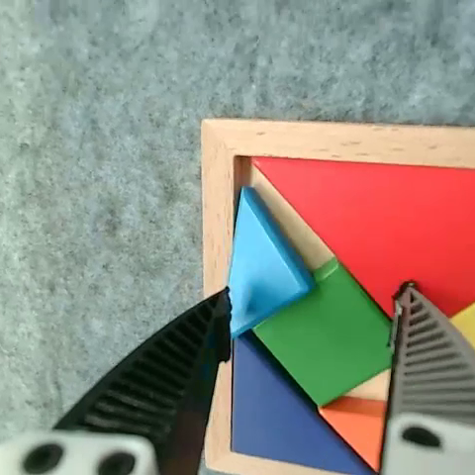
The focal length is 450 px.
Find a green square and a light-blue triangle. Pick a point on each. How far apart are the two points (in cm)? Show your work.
Green square: at (330, 336), depth: about 13.2 cm
Light-blue triangle: at (270, 276), depth: about 12.6 cm
Offset in the image plane: about 2.6 cm
Depth offset = 13.2 - 12.6 = 0.6 cm
Straight-line distance = sqrt(offset in the image plane^2 + depth offset^2) = sqrt(2.6^2 + 0.6^2) = 2.7 cm
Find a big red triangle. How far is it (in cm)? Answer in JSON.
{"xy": [457, 232], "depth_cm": 11.6}
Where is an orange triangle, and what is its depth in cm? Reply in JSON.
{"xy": [356, 420], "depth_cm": 14.0}
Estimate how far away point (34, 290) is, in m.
0.165
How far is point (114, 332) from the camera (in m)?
0.163
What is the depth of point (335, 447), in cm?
14.5
